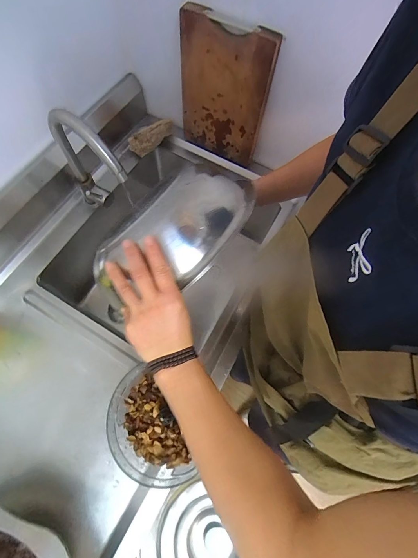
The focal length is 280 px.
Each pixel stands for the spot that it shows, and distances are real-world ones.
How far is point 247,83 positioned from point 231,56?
0.057 meters

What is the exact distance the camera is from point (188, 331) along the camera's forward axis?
1.127 feet

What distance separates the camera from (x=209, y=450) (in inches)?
11.01

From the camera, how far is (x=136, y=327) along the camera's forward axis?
327 mm

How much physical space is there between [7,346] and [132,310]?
0.436 meters

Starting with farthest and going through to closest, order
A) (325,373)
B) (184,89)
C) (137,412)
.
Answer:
1. (184,89)
2. (137,412)
3. (325,373)

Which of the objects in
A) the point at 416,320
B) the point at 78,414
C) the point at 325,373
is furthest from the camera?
the point at 78,414

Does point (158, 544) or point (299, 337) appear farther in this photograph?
point (158, 544)

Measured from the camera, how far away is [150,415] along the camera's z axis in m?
0.476

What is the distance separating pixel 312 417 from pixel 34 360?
21.15 inches

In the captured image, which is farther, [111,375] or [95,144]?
[111,375]

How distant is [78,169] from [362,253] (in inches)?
24.16

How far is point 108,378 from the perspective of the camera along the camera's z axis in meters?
0.564

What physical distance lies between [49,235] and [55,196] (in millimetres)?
101

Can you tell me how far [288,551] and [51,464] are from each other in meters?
0.508

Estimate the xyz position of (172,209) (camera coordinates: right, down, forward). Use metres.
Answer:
(-0.047, -0.091, 0.357)

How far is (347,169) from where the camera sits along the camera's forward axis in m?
0.229

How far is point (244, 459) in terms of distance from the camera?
27.0 cm

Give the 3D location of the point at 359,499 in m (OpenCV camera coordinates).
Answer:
(0.113, 0.165, 0.225)

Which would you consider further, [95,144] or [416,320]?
[95,144]

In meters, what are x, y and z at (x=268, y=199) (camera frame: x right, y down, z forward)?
(0.116, -0.157, 0.544)

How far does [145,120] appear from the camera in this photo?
0.843 metres

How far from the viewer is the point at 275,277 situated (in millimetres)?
329
